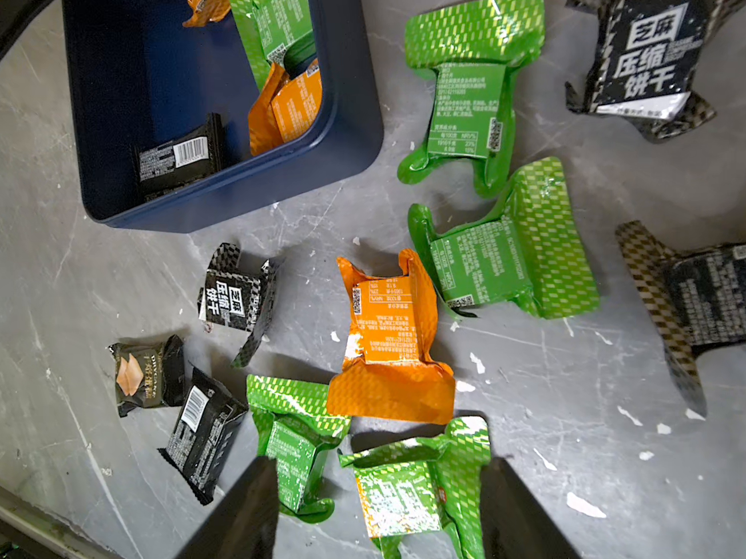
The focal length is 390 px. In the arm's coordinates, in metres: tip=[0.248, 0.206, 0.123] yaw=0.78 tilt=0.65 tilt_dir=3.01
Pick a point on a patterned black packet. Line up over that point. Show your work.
Patterned black packet: pixel (655, 28)
Spot straight below the gripper: (467, 370)
Error right in the image ≈ 0.076 m
Error up in the image ≈ 0.135 m
Image right, in the arm's axes = (cos(yaw), sin(yaw)) = (cos(0.78), sin(0.78)) = (0.711, 0.703)
Image up, in the arm's axes = (-sin(yaw), cos(yaw)) = (-0.703, 0.711)
Move = error right * image right + error up * image up = 0.076 * (0.711, 0.703) + 0.135 * (-0.703, 0.711) = (-0.041, 0.149) m
Goal = tip + move = (0.248, 0.206) + (-0.041, 0.149) = (0.207, 0.355) m
Distance to move = sqrt((-0.041)^2 + 0.149^2) = 0.155 m
Already lined up (within 0.02 m)? 0.155 >= 0.02, so no
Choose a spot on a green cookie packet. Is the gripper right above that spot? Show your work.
Green cookie packet: pixel (511, 257)
Spot straight below the gripper: (467, 370)
Error right in the image ≈ 0.023 m
Error up in the image ≈ 0.055 m
Image right, in the arm's axes = (cos(yaw), sin(yaw)) = (cos(0.78), sin(0.78)) = (0.711, 0.703)
Image up, in the arm's axes = (-sin(yaw), cos(yaw)) = (-0.703, 0.711)
Move = error right * image right + error up * image up = 0.023 * (0.711, 0.703) + 0.055 * (-0.703, 0.711) = (-0.022, 0.055) m
Goal = tip + move = (0.248, 0.206) + (-0.022, 0.055) = (0.226, 0.261) m
Distance to move = sqrt((-0.022)^2 + 0.055^2) = 0.059 m
Lined up (within 0.02 m)? 0.059 >= 0.02, so no
